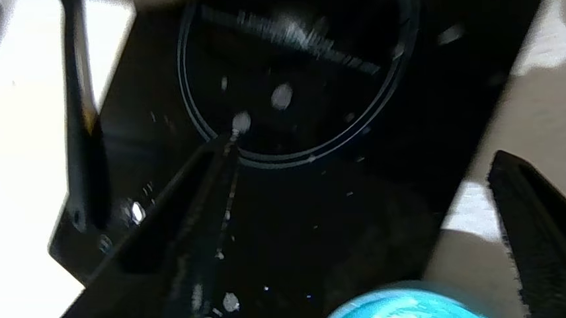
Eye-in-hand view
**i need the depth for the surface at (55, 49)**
0.399 m, roughly.

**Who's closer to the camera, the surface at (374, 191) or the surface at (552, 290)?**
The closer one is the surface at (552, 290).

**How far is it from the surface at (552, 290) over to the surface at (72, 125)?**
Looks like 0.361 m.

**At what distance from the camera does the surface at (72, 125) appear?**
It's about 0.364 m away.

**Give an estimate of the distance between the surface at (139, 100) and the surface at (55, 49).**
~0.120 m

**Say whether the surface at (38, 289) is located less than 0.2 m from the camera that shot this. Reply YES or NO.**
NO.

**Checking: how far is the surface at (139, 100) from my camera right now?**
0.338 m, roughly.

